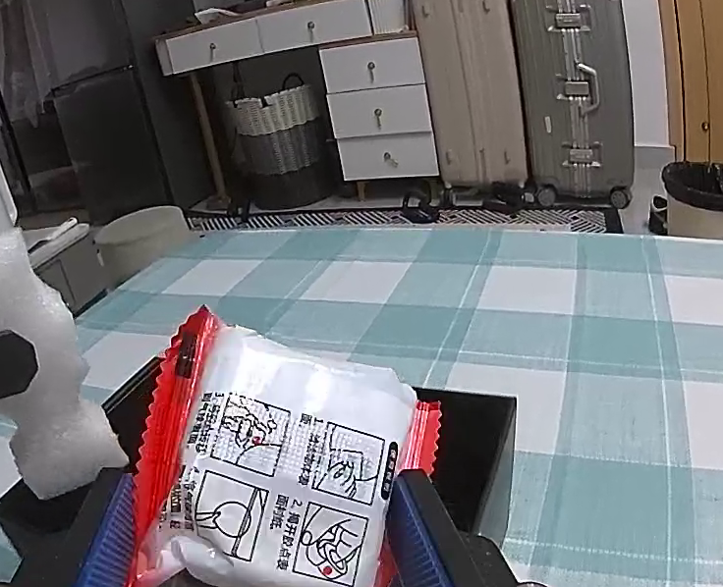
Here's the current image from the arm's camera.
(1) Please identify which of the spot at column 644, row 231 and the spot at column 324, row 127 is nearest the camera.
Solution: the spot at column 644, row 231
(2) depth from camera for the checked tablecloth at column 675, row 364
[m]
Solution: 0.35 meters
(3) Say the depth of the red-edged white packet at column 284, row 481. [m]
Solution: 0.11 meters
(4) Give me the depth of the black box at column 470, row 442. [m]
Solution: 0.22 meters
